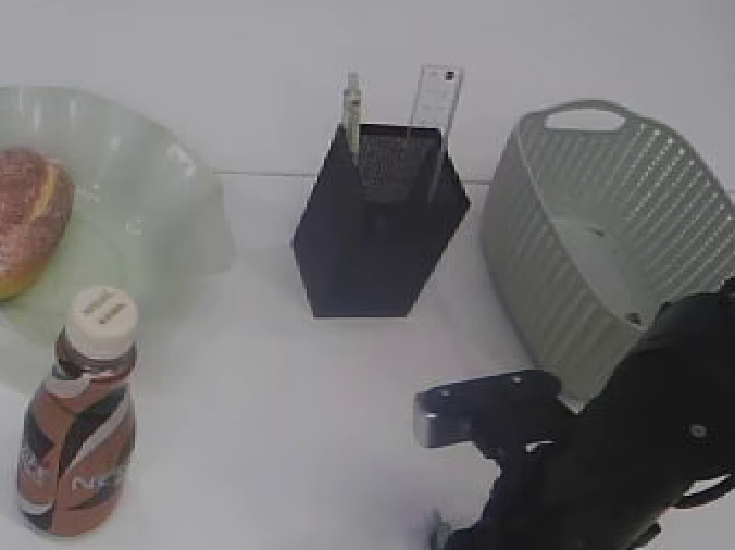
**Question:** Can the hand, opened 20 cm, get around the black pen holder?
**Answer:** Yep.

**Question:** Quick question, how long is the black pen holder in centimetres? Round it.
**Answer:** 13

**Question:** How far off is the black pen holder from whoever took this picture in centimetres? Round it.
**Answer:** 65

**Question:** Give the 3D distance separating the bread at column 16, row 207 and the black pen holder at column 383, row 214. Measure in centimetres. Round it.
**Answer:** 22

